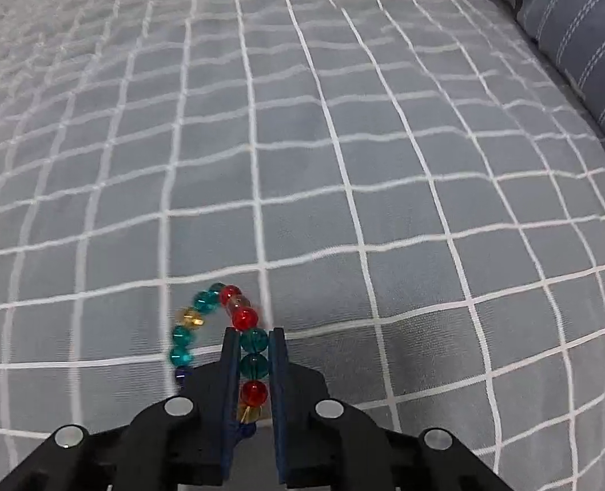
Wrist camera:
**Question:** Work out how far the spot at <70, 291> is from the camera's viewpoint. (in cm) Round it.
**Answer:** About 15 centimeters from the camera.

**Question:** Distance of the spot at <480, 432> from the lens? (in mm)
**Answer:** Approximately 130 millimeters.

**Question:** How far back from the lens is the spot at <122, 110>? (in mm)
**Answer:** It's 217 millimeters away.

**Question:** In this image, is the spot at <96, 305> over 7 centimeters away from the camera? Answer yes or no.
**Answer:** Yes

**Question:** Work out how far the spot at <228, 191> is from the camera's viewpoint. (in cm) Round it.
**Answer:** Looks like 18 centimeters.

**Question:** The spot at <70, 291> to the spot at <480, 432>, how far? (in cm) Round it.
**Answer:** 21 centimeters or so.

